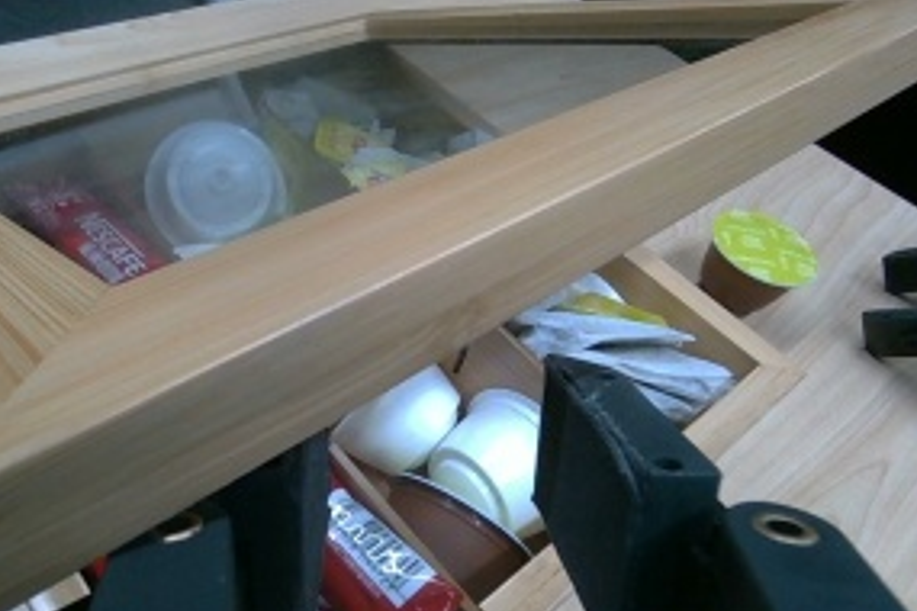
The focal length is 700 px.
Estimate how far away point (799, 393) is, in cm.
32.9
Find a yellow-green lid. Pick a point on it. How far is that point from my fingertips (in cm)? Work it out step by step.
Where the fingertips would meet: pixel (430, 413), depth: about 11.2 cm
Yellow-green lid: pixel (760, 246), depth: about 33.3 cm
Forward = object depth - fingertip depth = 33.3 - 11.2 = 22.1 cm
Right of the fingertips: about 18.0 cm
Down from the fingertips: about -6.7 cm
Total distance = sqrt(forward^2 + right^2 + down^2) = sqrt(22.1^2 + 18.0^2 + (-6.7)^2) = 29.3 cm
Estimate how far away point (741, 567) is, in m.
0.063
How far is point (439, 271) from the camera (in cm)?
7.9
